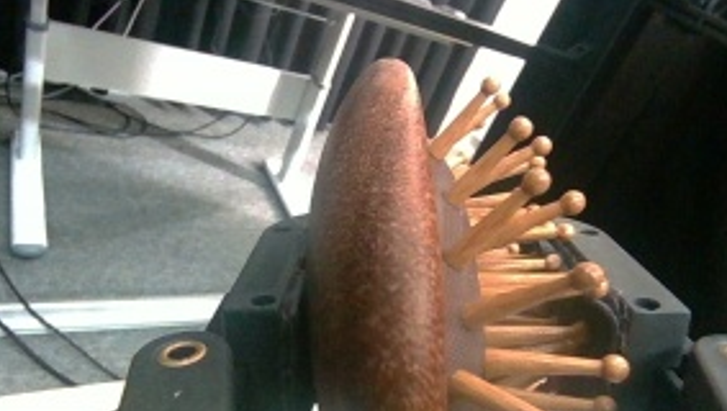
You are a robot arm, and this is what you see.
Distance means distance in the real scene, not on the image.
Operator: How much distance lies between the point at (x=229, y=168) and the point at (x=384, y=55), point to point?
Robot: 80 centimetres
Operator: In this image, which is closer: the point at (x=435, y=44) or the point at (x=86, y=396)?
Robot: the point at (x=86, y=396)
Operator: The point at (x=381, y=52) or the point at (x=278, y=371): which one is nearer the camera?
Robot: the point at (x=278, y=371)
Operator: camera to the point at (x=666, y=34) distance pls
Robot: 131 centimetres
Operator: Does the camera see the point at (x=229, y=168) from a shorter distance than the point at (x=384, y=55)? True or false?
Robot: true
